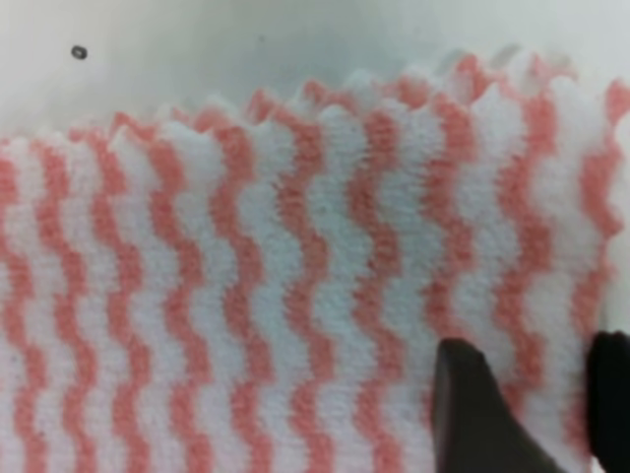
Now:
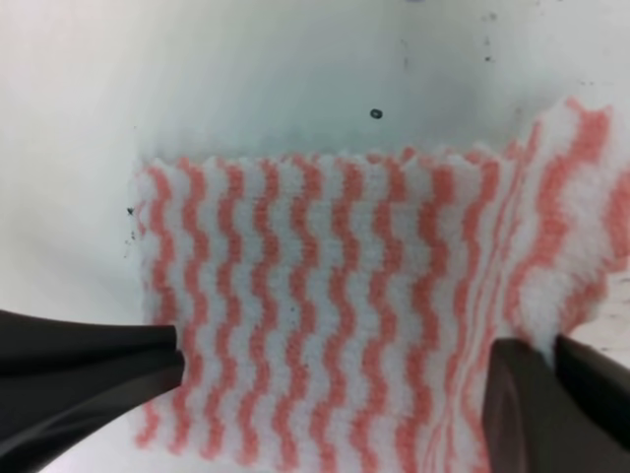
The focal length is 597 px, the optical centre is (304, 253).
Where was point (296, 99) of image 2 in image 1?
out of view
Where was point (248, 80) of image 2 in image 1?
out of view
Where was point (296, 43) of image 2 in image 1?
out of view
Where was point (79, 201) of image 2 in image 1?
out of view
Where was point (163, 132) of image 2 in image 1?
out of view
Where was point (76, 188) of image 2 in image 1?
out of view
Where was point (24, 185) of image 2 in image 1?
out of view
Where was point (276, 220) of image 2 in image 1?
out of view
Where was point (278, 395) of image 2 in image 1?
out of view
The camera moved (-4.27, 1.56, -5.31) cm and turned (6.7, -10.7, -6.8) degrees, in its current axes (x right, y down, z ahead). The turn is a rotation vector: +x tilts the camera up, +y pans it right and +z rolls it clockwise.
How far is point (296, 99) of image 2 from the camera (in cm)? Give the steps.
In image 1: out of view, so can't triangulate
Estimated depth ≈ 20.5 cm
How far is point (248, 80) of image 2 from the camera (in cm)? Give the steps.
In image 1: out of view, so can't triangulate
Estimated depth ≈ 21.1 cm
